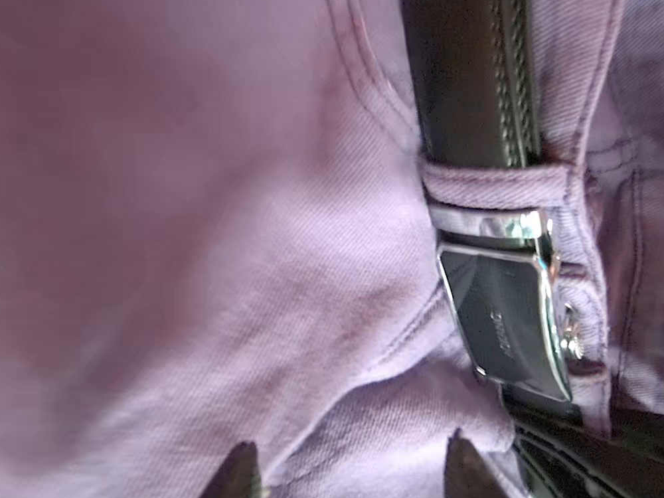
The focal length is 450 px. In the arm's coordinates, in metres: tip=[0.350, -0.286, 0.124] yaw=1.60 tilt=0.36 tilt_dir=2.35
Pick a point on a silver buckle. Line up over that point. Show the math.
Silver buckle: pixel (496, 250)
Going straight down, the gripper lands at: (310, 341)
Error right in the picture ≈ 0.059 m
Error up in the picture ≈ 0.026 m
Picture right, in the arm's axes = (cos(yaw), sin(yaw)) = (cos(1.60), sin(1.60)) = (-0.029, 1.000)
Picture up, in the arm's axes = (-sin(yaw), cos(yaw)) = (-1.000, -0.029)
Move = error right * picture right + error up * picture up = 0.059 * (-0.029, 1.000) + 0.026 * (-1.000, -0.029) = (-0.028, 0.058) m
New position = tip + move = (0.350, -0.286) + (-0.028, 0.058) = (0.322, -0.228) m
Distance to move = sqrt((-0.028)^2 + 0.058^2) = 0.064 m
Already lined up (within 0.02 m)? 0.064 >= 0.02, so no
